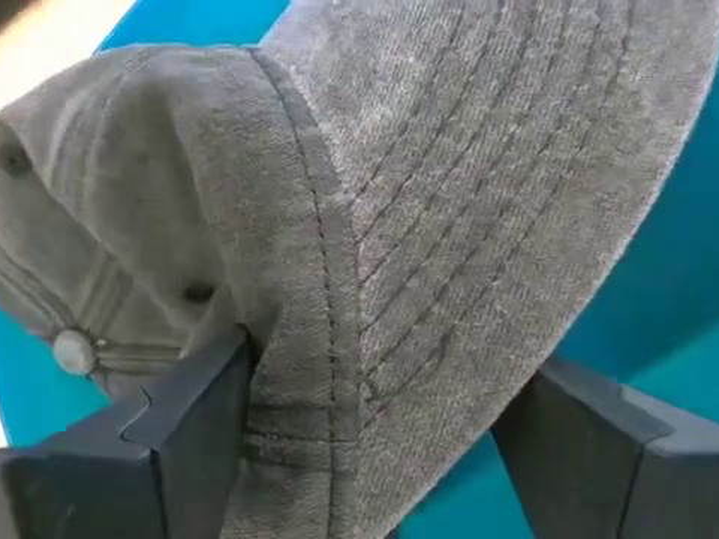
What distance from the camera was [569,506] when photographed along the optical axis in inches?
2.91

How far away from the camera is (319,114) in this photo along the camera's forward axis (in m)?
0.089

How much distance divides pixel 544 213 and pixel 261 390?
61 millimetres

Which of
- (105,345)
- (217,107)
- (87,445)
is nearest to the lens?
(87,445)

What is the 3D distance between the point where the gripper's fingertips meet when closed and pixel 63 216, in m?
0.089

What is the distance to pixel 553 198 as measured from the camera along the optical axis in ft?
0.295

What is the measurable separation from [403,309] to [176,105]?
0.186 feet

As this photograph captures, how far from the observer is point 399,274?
87mm

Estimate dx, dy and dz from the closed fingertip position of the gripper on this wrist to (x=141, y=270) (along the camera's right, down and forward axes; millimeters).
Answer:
(-55, -19, 1)

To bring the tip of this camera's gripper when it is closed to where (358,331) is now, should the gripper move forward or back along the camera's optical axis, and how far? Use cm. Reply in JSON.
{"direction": "back", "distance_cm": 2.5}

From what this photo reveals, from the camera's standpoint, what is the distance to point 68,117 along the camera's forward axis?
106 mm

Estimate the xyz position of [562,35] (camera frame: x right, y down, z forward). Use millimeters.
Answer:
(37, -43, 90)

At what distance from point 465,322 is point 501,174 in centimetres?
2.7

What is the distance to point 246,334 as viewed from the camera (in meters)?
0.096

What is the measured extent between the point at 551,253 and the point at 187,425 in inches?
2.67

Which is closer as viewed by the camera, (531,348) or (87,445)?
(87,445)

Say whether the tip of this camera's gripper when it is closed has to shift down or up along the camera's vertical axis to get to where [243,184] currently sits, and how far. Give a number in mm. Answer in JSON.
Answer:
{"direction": "up", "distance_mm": 34}

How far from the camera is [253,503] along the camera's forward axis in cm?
9.1

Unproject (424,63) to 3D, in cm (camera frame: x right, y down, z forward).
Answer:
(1.2, -3.8, 9.0)

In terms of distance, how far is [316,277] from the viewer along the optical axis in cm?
8.5

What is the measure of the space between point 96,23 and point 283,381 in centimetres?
28.5

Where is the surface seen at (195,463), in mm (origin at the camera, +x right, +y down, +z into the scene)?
(-24, 28, 69)

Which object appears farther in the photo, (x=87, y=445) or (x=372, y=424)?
(x=372, y=424)

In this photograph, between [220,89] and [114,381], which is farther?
[114,381]

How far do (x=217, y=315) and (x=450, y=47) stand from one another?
0.071 m

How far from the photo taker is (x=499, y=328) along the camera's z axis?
0.088 m

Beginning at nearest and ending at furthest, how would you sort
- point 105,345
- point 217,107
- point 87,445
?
1. point 87,445
2. point 217,107
3. point 105,345
